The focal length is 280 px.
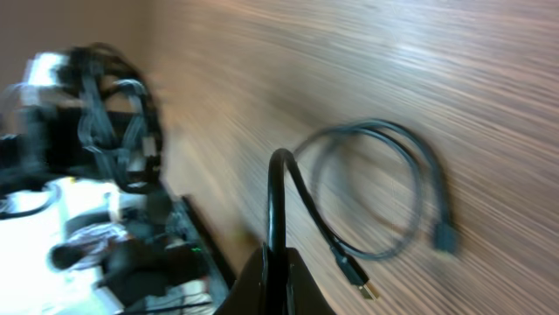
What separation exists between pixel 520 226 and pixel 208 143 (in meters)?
0.414

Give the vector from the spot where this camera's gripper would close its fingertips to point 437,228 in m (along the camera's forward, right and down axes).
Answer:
(0.101, 0.112, 0.015)

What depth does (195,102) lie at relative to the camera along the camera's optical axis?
0.510 meters

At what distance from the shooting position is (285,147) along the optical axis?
1.047 ft

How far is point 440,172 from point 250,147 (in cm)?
23.8

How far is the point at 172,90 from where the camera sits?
0.604 m

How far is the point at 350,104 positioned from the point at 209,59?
29.1cm

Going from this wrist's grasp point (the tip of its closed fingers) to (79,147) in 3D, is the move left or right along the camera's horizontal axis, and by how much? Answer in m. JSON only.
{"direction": "left", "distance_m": 0.190}

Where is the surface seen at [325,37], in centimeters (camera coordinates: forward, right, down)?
(26.0, 4.5, -11.0)

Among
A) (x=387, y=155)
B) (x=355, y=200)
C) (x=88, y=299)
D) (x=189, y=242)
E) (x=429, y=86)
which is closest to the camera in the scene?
(x=429, y=86)

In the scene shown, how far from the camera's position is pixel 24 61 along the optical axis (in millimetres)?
646

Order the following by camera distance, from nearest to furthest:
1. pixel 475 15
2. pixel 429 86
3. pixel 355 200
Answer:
1. pixel 475 15
2. pixel 429 86
3. pixel 355 200

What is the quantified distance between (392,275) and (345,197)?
0.073m

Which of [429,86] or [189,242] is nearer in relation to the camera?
[429,86]

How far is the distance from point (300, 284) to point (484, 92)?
0.170 m

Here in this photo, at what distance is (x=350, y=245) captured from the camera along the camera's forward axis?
0.257 meters

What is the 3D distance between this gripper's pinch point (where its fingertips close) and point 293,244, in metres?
0.237

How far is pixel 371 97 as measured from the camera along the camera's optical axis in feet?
0.749

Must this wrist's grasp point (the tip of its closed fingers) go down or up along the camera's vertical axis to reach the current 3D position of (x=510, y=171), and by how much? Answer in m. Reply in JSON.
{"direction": "up", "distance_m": 0.026}

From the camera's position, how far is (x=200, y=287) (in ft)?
1.455

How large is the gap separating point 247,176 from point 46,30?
63.0 centimetres

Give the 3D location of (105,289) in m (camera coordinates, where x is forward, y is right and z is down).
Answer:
(0.358, -0.219, 0.169)

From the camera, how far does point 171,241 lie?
554mm

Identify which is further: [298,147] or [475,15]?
[298,147]

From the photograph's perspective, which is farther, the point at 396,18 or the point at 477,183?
the point at 396,18

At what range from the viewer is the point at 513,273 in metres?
0.164

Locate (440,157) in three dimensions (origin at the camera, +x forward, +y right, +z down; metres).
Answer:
(0.190, 0.111, 0.001)
